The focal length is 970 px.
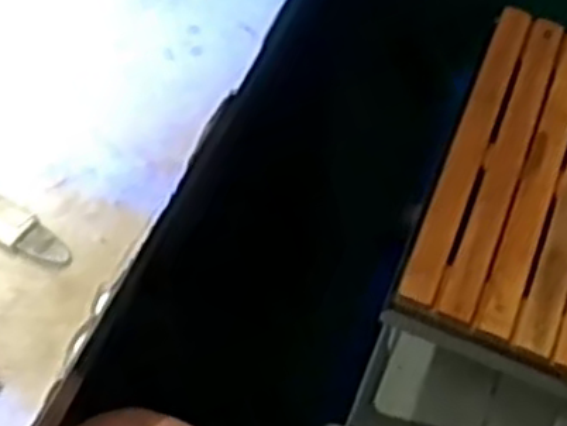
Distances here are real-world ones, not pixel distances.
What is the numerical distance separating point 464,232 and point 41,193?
44.2 cm

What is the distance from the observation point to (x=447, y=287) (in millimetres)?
863

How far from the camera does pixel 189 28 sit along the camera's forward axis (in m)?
0.66

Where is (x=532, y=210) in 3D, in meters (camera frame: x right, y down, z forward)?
(0.226, -0.003, 0.912)

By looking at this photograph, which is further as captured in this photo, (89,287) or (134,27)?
(134,27)

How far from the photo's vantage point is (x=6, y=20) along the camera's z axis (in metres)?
0.64

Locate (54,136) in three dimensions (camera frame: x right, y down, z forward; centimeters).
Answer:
(-14.3, -4.8, 59.2)

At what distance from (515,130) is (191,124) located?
0.44 metres

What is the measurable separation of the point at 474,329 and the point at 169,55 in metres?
0.38

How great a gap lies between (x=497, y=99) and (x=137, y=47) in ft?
1.47

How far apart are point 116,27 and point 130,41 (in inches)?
0.63

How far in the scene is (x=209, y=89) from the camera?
0.63m

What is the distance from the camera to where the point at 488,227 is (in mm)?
895

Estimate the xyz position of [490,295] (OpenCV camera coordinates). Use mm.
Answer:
(177, 70, 862)

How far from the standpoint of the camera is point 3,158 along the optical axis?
580mm

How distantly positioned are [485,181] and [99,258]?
46.7cm

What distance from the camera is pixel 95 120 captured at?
60.2cm

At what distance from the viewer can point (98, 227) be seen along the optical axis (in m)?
0.57

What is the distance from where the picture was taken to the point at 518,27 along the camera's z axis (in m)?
1.02
